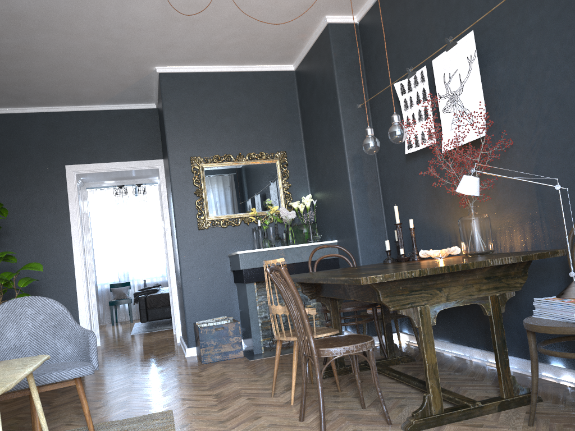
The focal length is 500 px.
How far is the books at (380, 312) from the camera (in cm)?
415.3
